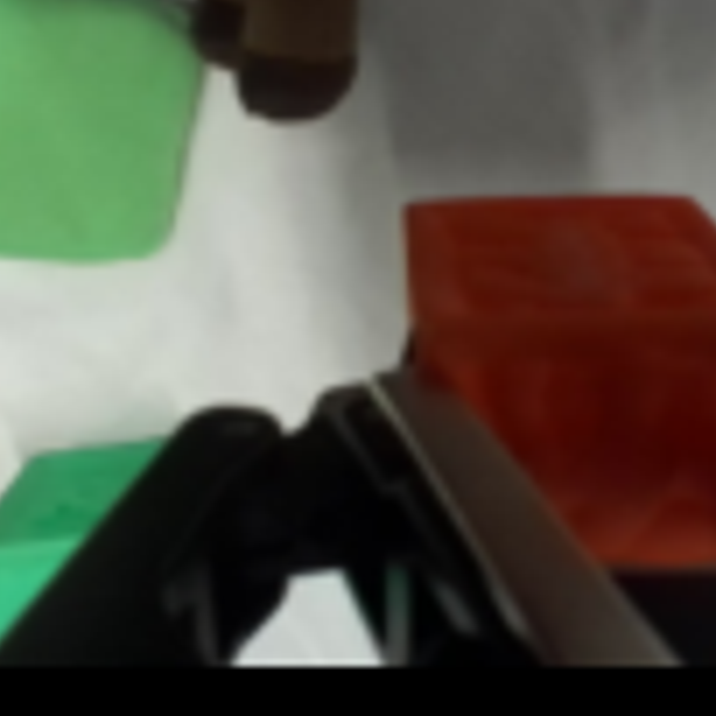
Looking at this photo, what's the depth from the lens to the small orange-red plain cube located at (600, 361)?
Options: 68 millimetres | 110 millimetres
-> 110 millimetres
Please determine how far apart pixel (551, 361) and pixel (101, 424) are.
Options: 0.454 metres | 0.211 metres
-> 0.211 metres
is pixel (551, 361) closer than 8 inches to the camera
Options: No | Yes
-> Yes
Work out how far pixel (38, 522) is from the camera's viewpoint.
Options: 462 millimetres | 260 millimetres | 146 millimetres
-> 260 millimetres
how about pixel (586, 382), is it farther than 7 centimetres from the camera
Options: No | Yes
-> Yes
